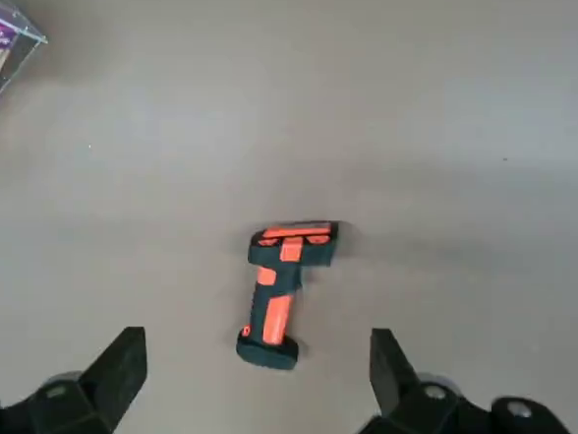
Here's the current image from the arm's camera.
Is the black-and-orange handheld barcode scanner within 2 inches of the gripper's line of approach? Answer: Yes.
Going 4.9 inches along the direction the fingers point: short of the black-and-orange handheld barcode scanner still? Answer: Yes.
